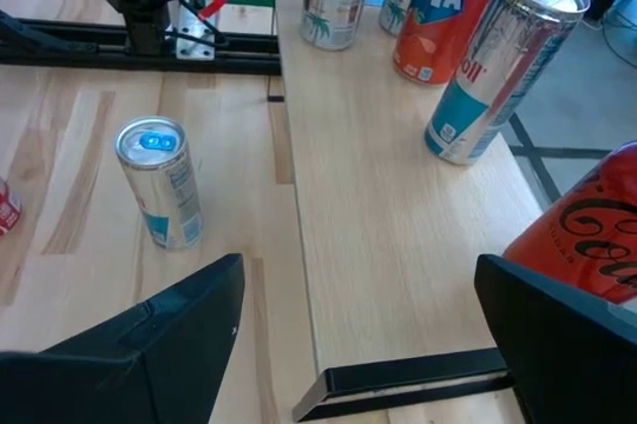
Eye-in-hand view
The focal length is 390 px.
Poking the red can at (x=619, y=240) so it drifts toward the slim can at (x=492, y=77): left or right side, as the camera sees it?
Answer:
right
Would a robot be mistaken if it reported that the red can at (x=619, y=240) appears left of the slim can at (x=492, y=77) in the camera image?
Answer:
yes
